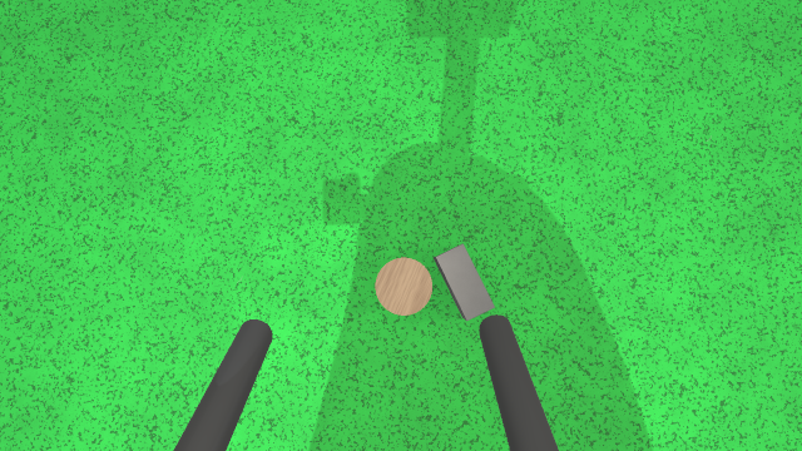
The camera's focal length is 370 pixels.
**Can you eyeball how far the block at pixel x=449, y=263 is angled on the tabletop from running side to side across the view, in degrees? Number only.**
64

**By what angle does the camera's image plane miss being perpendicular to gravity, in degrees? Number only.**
7

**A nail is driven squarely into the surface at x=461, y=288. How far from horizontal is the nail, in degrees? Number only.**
89

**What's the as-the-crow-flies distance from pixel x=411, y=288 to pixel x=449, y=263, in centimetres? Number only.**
4.9

